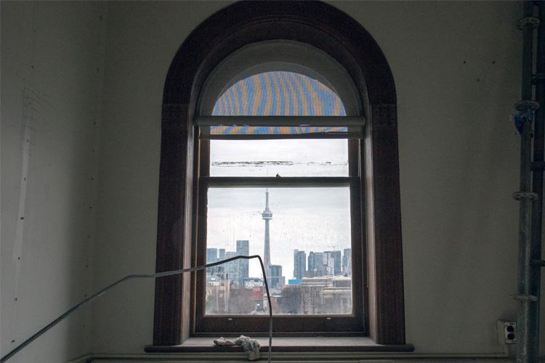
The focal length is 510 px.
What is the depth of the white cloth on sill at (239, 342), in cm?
244.5
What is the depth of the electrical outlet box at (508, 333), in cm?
245.3
